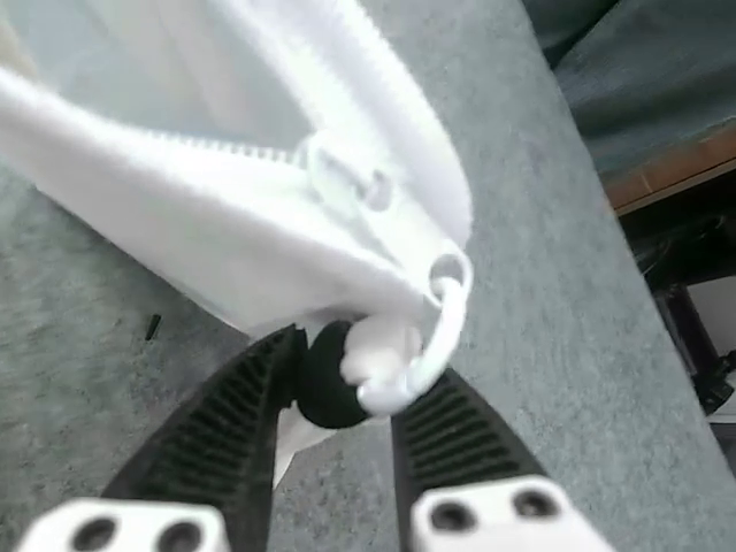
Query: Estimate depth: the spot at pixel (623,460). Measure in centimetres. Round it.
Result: approximately 36 cm
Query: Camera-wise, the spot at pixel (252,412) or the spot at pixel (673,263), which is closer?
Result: the spot at pixel (252,412)
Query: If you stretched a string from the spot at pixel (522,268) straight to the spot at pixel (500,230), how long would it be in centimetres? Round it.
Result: approximately 3 cm
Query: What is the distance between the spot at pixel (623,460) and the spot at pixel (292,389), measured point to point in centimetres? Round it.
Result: approximately 32 cm
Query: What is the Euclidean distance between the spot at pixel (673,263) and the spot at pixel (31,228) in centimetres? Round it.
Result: approximately 142 cm
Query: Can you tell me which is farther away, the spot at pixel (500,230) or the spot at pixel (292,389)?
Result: the spot at pixel (500,230)
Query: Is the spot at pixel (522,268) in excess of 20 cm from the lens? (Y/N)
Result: Y
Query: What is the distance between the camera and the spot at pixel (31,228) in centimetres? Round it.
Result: approximately 23 cm
